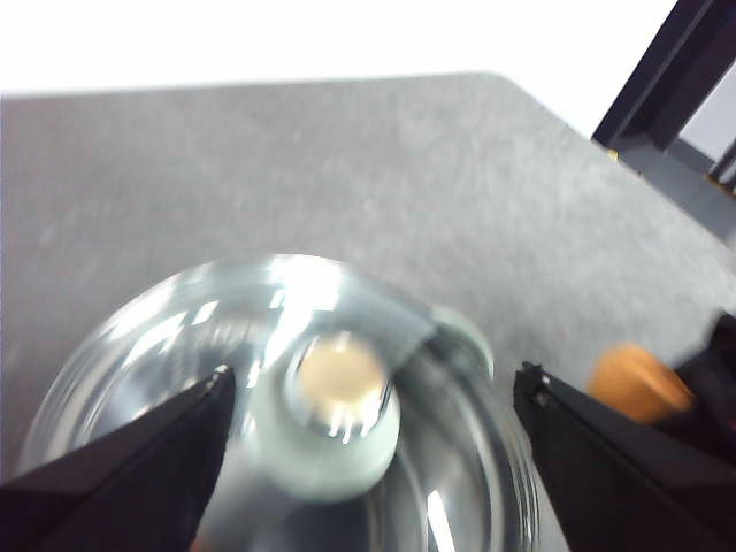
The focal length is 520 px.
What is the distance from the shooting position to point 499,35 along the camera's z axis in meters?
1.011

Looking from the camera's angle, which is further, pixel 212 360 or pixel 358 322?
pixel 358 322

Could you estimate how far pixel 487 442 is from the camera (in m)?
0.304

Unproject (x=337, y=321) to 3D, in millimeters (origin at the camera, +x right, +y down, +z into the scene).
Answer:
(-25, 29, 338)

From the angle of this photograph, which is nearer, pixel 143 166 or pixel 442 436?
pixel 442 436

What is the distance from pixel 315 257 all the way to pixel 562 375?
0.933 feet

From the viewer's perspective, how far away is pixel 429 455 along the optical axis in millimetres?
344

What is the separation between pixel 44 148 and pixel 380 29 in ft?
1.679

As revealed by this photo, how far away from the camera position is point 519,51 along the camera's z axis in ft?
3.576

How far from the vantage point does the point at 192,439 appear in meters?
0.104

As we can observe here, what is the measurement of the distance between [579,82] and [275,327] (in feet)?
4.311

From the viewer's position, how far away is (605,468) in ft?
0.299

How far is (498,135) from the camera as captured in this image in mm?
877

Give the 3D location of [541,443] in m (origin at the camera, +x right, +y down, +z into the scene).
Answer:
(0.036, 0.037, 0.116)

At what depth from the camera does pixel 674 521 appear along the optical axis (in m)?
0.074

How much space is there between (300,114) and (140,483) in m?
0.700

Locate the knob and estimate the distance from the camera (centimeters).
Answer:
[336,403], 21.5 centimeters

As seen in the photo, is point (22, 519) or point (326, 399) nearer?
point (22, 519)
